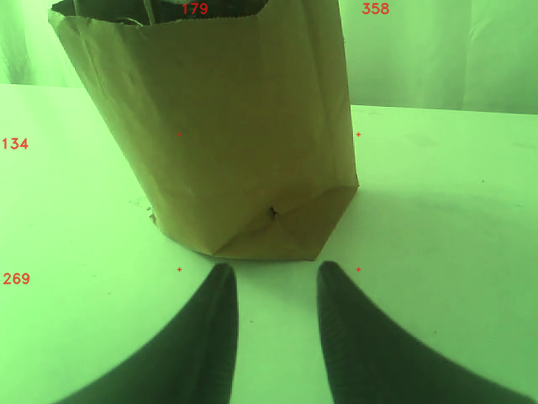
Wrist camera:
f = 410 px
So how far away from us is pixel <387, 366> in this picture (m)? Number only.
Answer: 0.067
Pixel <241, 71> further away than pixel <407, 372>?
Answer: yes
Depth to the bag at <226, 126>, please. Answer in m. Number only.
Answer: 0.302
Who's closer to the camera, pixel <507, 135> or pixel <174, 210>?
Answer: pixel <174, 210>
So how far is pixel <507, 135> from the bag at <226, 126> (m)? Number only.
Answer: 0.437
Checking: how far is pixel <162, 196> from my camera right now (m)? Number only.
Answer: 0.374
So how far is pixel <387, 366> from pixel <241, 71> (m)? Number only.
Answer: 0.239
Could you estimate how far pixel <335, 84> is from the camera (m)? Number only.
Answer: 0.354
